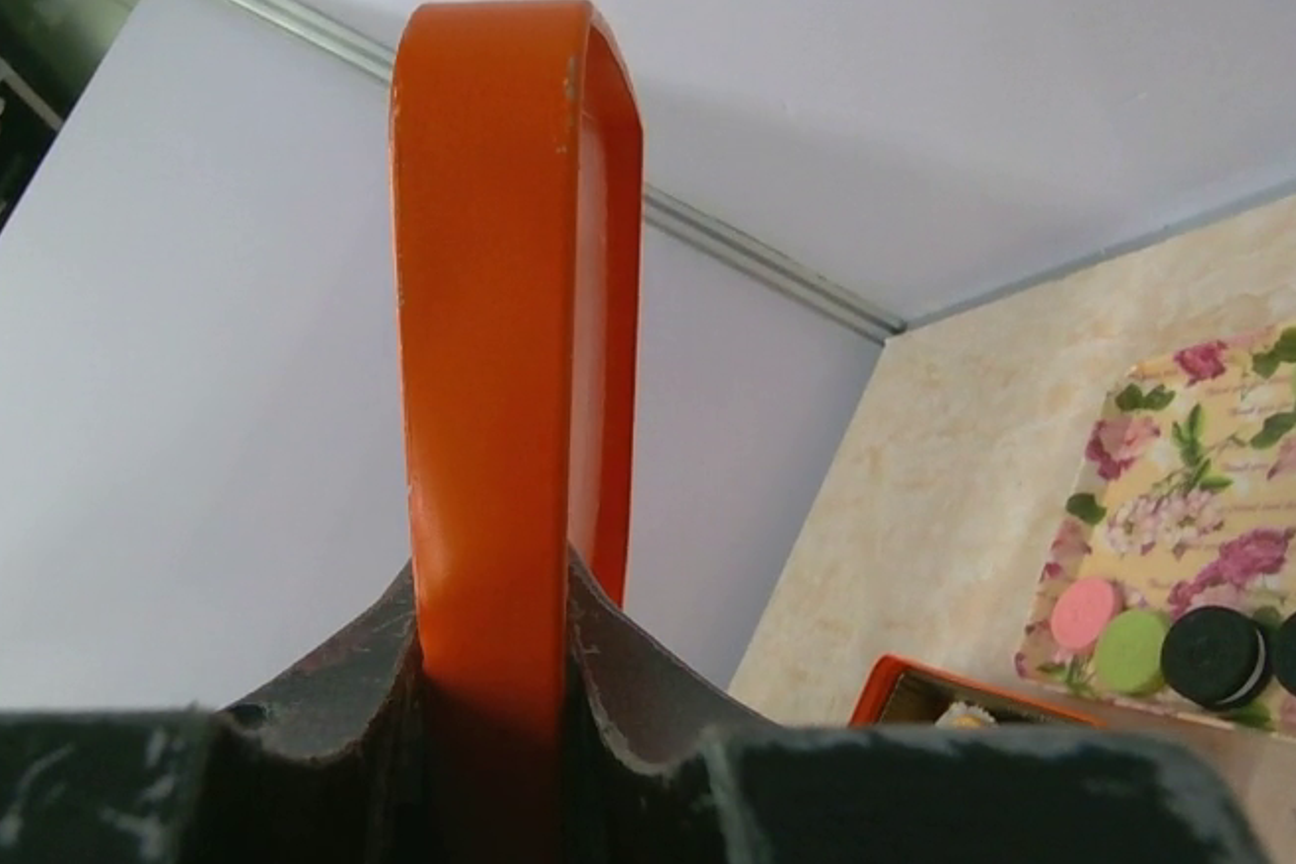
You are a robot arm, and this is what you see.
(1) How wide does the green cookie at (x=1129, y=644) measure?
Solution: About 1.2 inches.
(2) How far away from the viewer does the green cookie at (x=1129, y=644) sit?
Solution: About 17.2 inches.
